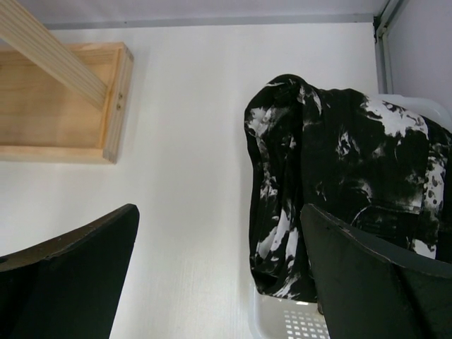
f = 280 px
(1) Under 10cm from my fingertips to the cloth at 347,152? (yes/no)
Solution: no
